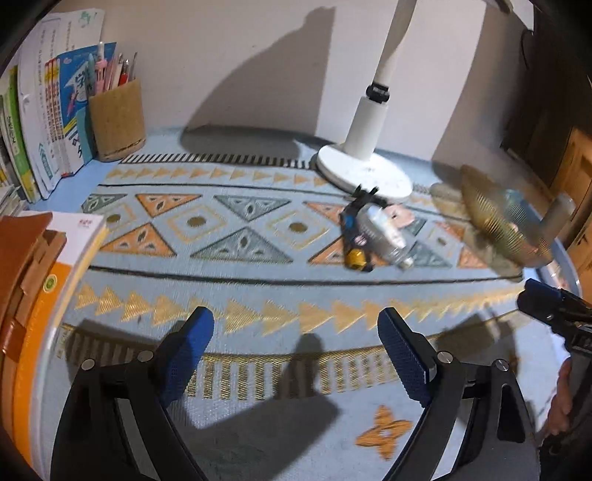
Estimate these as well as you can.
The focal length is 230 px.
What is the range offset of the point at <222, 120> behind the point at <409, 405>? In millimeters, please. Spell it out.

Two hundred twenty-four millimetres

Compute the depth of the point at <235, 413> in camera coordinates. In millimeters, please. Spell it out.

One hundred five millimetres

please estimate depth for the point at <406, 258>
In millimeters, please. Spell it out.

Two hundred eighteen millimetres

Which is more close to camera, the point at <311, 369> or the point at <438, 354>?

The point at <438, 354>

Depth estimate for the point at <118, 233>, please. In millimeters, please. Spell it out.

One hundred seventy-four millimetres

